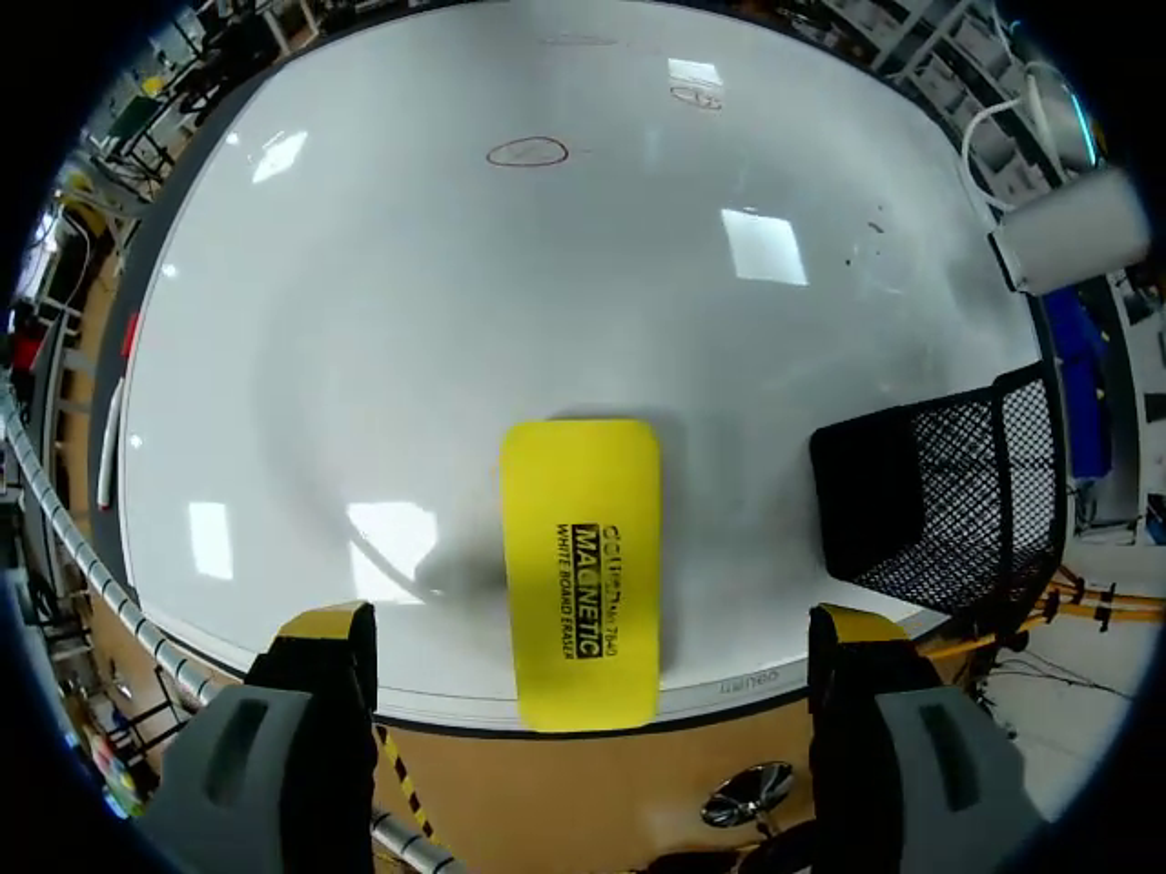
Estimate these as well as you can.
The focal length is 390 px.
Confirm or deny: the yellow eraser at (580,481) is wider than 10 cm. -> No.
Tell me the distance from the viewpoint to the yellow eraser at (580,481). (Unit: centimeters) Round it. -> 12 cm.
